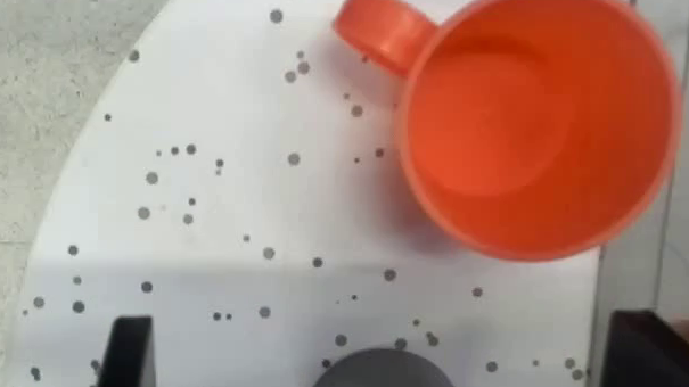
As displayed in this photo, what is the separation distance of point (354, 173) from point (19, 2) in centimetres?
62.2

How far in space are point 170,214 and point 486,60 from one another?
3.50 inches

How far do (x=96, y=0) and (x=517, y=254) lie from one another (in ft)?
2.124

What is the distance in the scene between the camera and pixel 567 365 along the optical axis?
9.11 inches

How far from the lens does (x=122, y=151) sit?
8.38 inches

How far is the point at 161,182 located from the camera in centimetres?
21.5

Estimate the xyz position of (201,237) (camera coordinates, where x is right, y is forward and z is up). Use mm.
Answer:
(-38, 217, -12)

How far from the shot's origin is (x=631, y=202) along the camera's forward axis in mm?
184

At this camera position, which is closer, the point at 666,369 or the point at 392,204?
the point at 666,369

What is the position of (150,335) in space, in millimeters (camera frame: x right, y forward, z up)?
(-34, 141, -25)

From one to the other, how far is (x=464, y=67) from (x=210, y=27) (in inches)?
2.52

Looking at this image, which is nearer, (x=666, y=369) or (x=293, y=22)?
(x=666, y=369)

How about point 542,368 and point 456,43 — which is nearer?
point 456,43

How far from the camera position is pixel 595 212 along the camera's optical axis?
191 millimetres

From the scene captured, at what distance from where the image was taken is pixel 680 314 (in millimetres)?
299

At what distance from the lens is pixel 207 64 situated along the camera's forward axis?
0.696 feet

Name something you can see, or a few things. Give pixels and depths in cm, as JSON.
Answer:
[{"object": "counter", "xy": [245, 294], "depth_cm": 22.0}]

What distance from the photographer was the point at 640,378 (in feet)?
0.506
